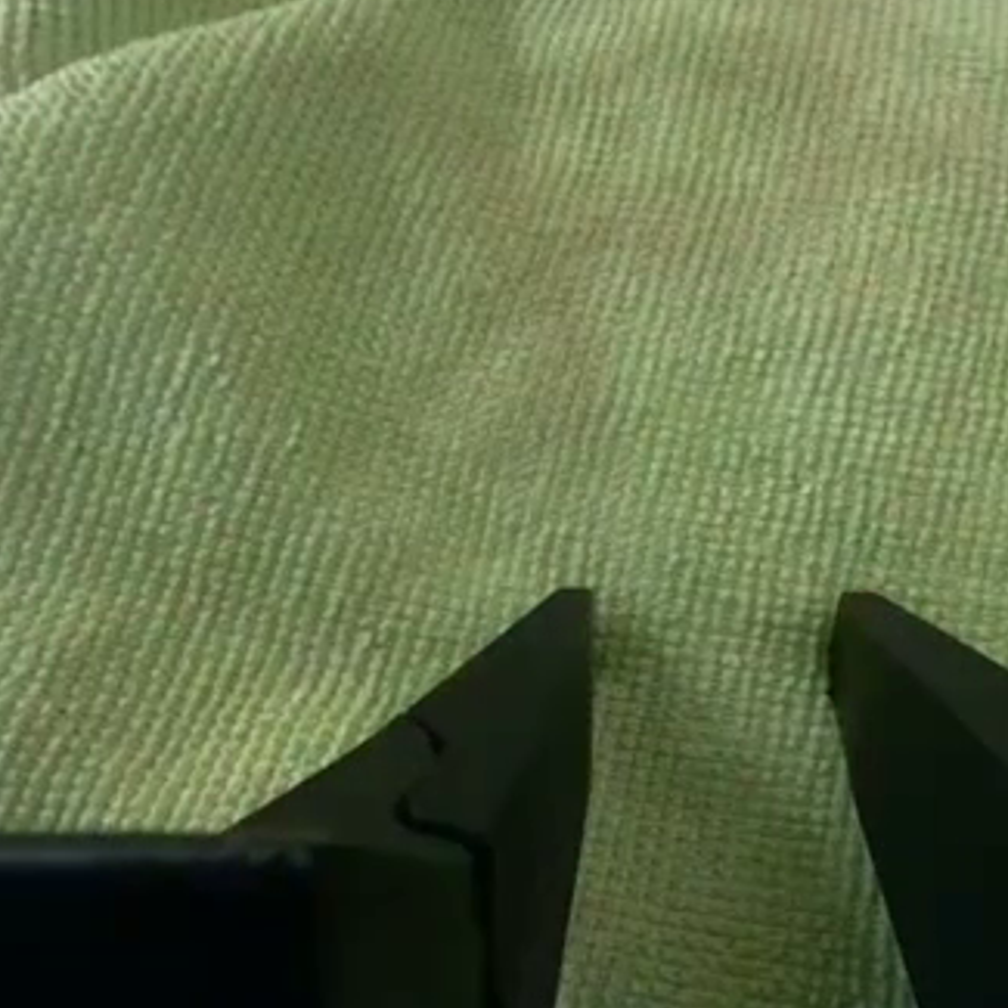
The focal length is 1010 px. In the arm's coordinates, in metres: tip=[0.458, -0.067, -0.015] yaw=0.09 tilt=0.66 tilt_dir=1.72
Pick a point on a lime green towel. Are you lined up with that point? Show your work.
Lime green towel: at (714, 566)
Where the gripper would land if lowered straight down: (736, 642)
Gap right in the picture ≈ -0.002 m
Gap up in the picture ≈ 0.008 m
Picture right, in the arm's axes = (cos(yaw), sin(yaw)) = (cos(0.09), sin(0.09)) = (0.996, 0.090)
Picture up, in the arm's axes = (-sin(yaw), cos(yaw)) = (-0.090, 0.996)
Move = gap right * picture right + gap up * picture up = -0.002 * (0.996, 0.090) + 0.008 * (-0.090, 0.996) = (-0.003, 0.008) m
Goal = tip + move = (0.458, -0.067) + (-0.003, 0.008) = (0.455, -0.059) m
Distance to move = sqrt((-0.003)^2 + 0.008^2) = 0.009 m
Lined up (within 0.02 m)? 0.009 < 0.02, so yes
